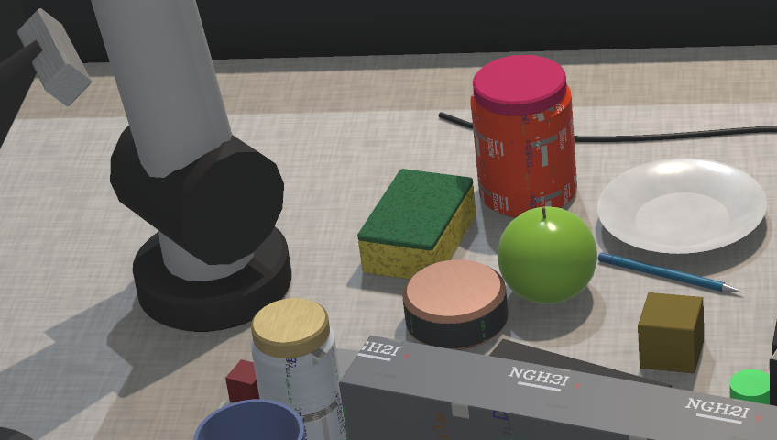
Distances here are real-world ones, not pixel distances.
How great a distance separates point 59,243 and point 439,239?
357 mm

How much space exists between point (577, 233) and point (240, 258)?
0.279m

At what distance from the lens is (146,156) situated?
179.3 centimetres

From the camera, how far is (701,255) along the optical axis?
1.871 meters

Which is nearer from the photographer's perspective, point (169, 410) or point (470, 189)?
point (169, 410)

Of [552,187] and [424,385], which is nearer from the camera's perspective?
[424,385]

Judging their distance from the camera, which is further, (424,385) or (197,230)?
(197,230)

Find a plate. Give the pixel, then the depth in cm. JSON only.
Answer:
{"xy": [682, 205], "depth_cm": 192.6}

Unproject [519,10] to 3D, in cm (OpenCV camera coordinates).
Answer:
(12.8, -20.5, 216.8)

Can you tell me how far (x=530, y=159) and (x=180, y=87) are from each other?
0.330 meters

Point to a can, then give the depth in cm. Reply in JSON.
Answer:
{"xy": [455, 304], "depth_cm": 179.0}

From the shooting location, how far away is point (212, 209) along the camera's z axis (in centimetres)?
179.2

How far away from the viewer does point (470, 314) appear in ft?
5.837

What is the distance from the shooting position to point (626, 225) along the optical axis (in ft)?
6.235

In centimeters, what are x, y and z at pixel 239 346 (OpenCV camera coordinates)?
(-12.3, 10.5, 183.2)

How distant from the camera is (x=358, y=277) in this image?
189.5 cm

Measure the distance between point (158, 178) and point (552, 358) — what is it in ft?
1.190

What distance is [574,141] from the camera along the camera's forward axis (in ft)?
6.669

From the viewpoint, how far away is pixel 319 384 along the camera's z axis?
163.4 cm
